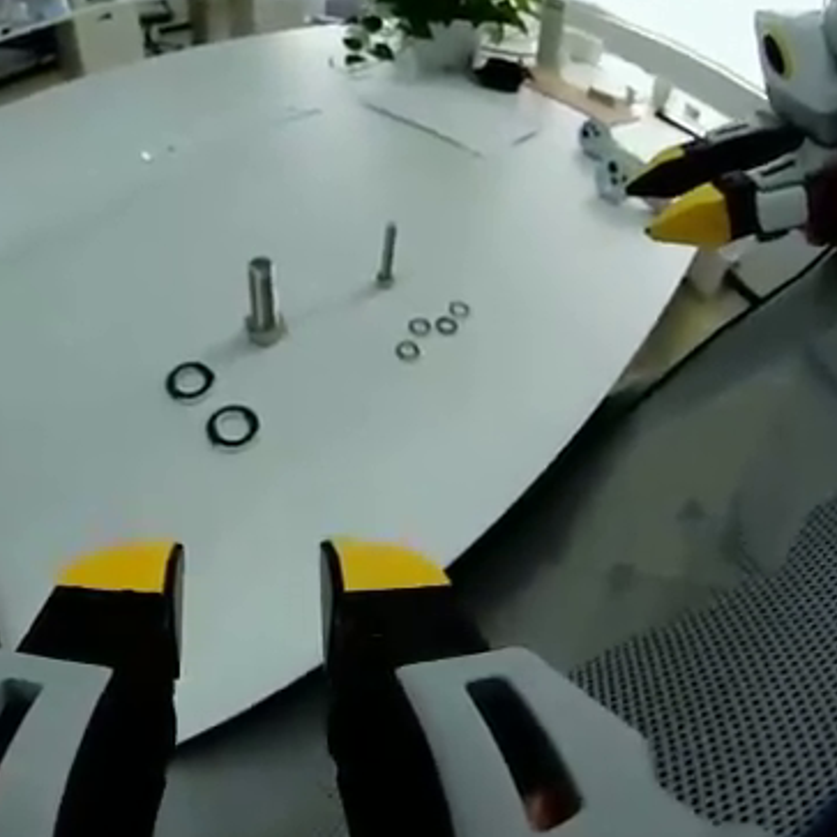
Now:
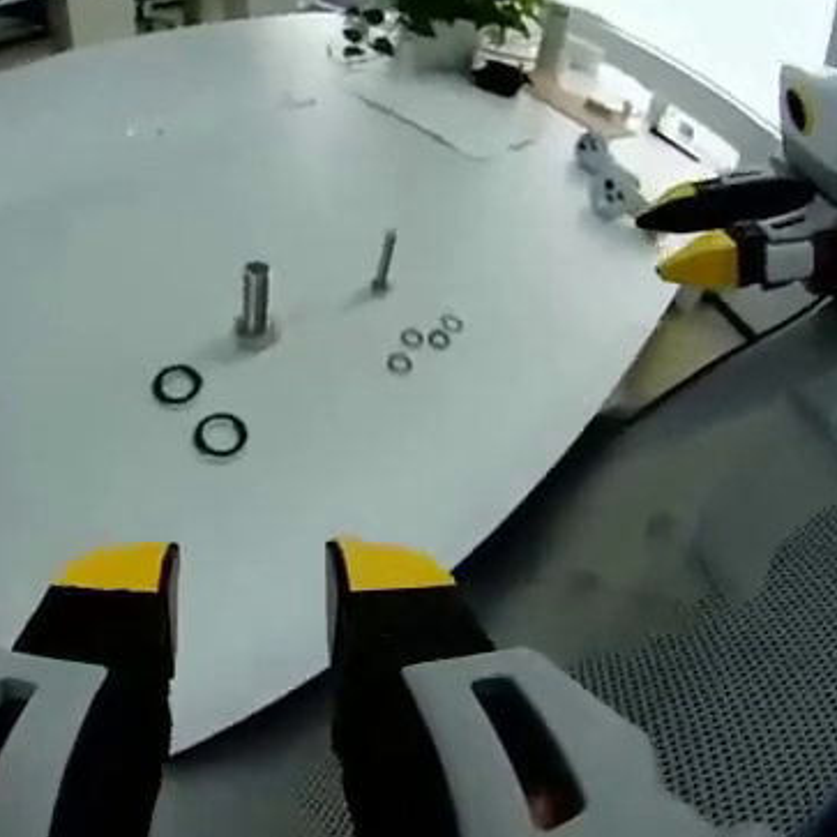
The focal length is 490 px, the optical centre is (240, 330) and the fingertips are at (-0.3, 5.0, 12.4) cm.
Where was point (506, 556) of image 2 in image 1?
[524, 536]
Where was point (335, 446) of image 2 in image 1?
[345, 433]
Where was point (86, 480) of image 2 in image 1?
[102, 476]
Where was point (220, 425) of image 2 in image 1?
[232, 417]
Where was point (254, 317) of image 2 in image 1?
[262, 312]
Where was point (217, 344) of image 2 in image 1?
[229, 341]
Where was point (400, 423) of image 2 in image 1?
[408, 409]
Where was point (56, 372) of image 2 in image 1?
[72, 376]
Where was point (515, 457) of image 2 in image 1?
[525, 439]
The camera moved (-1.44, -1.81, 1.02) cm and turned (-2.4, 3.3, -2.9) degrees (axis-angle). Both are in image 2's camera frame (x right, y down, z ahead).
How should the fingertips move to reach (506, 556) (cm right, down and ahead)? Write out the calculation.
In image 1: (524, 536)
Lens distortion: too large to triangulate
Estimated depth ~ 25.3 cm
Right of the camera ~ 16.8 cm
Down from the camera ~ 14.4 cm
From the fingertips = (right, down, depth) - fingertips = (16.8, 14.4, 25.3) - (-0.3, 5.0, 12.4) = (17.1, 9.4, 12.9) cm
If I closed now, would that point be between the fingertips? no
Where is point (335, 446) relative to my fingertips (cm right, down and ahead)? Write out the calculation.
In image 1: (345, 433)
Lens distortion: small
Corrected for the turn = (345, 433) rotated by (2.4, -3.3, 2.9) degrees = (310, 415)
Disparity in y = 415 - 446 = -31 px
Pixels from centre = 415 - 330 = 85 px
Depth = (focal length * move down - pixels from centre * move ahead) / disparity = (490 * (-1.81) - 85 * 1.02) / (-31) = (-886.9 - 86.7) / (-31) = -973.6 / (-31) = 31.4 cm
Right of the camera ~ 6.3 cm
Down from the camera ~ 7.7 cm
From the fingertips = (right, down, depth) - fingertips = (6.3, 7.7, 31.4) - (-0.3, 5.0, 12.4) = (6.6, 2.7, 19.0) cm
If I closed now, would that point be between the fingertips? no
